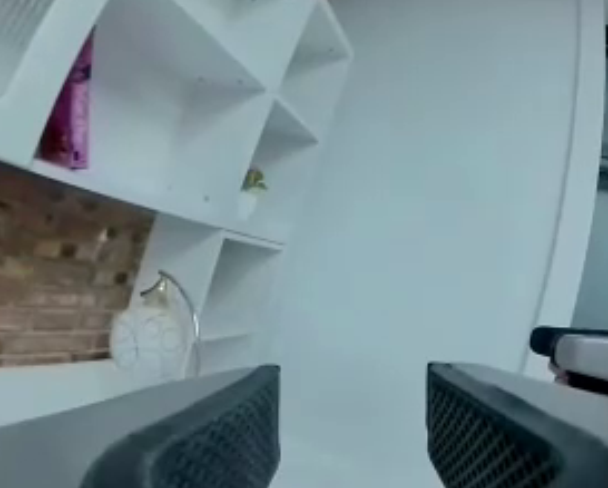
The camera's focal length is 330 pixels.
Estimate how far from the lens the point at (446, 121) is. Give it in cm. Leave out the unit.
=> 101.4
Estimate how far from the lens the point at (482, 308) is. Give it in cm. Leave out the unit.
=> 90.4
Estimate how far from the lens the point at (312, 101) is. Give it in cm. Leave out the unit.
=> 100.2
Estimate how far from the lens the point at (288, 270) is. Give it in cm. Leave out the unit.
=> 116.7
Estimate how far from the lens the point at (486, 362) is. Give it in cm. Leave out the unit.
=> 87.9
